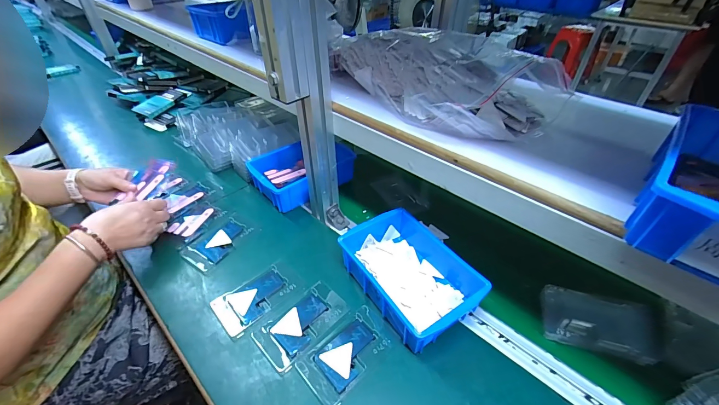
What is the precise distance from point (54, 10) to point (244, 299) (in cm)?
248.9

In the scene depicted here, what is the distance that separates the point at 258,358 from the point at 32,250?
41.8 cm

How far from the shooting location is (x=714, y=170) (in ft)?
1.052

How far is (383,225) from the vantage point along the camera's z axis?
0.543 metres

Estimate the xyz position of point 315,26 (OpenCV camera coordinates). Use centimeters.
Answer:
(-5.7, -23.1, 41.7)

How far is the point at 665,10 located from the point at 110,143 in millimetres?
3726

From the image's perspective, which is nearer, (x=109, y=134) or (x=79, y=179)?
(x=79, y=179)

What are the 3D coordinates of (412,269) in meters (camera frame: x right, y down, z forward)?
(0.084, 0.106, 0.504)

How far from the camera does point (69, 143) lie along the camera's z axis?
2139 mm

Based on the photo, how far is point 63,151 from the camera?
6.918 feet

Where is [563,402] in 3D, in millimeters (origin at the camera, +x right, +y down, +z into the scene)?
(243, 239, 379)

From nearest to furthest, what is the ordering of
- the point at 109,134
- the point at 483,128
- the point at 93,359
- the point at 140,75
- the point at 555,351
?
the point at 483,128, the point at 555,351, the point at 93,359, the point at 140,75, the point at 109,134

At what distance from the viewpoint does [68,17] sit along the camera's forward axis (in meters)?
1.947

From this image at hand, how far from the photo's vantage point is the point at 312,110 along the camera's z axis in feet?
1.538

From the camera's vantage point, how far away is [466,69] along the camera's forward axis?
0.488 meters

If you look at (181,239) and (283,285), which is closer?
(283,285)

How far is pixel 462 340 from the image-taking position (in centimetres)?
44.0

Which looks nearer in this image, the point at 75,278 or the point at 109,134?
the point at 75,278

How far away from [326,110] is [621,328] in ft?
1.705

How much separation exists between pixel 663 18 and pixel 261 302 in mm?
2791

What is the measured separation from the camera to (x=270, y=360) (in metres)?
0.418

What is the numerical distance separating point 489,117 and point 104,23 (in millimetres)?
1436

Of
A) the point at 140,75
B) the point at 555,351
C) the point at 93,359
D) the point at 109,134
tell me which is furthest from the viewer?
the point at 109,134
